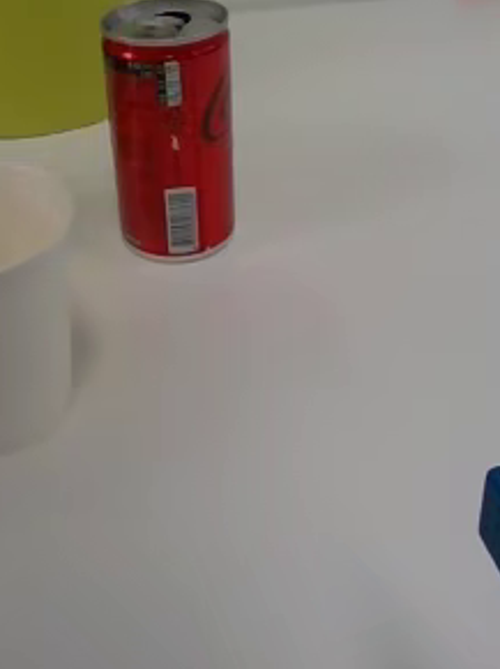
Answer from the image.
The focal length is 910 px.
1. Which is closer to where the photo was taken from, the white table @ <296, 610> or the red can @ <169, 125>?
It looks like the white table is nearer.
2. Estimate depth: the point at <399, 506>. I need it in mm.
It's 295 millimeters away.
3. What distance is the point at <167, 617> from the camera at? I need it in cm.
Close to 26.3 centimeters.
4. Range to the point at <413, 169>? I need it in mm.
Estimated at 461 millimeters.
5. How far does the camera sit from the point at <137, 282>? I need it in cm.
Approximately 38.7 centimeters.
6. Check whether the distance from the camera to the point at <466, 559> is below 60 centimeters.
yes
